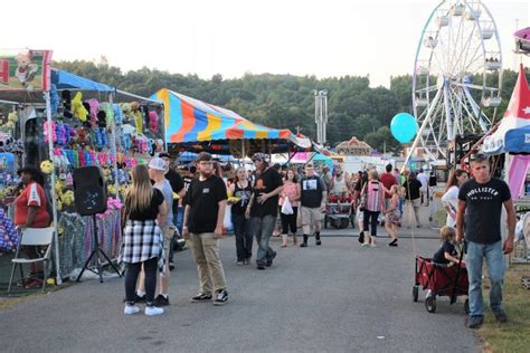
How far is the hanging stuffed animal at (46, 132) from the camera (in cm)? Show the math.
Opposite edges: (46, 121), (48, 142)
True span ≈ 29.6 cm
Span in pixels = sqrt((48 - 46)^2 + (142 - 121)^2) = 21 px
Focal length ≈ 630 px
Depth = focal length * true span / span in pixels = 630 * 29.6 / 21 = 888.0 cm
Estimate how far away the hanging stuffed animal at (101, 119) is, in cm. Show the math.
Opposite edges: (101, 110), (101, 127)
True span ≈ 28.8 cm
Span in pixels = 127 - 110 = 17 px
Depth = focal length * true span / span in pixels = 630 * 28.8 / 17 = 1067.3 cm
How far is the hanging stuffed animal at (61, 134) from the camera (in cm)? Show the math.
Opposite edges: (62, 123), (63, 146)
True span ≈ 31.5 cm
Span in pixels = sqrt((63 - 62)^2 + (146 - 123)^2) = 23 px
Depth = focal length * true span / span in pixels = 630 * 31.5 / 23 = 862.8 cm
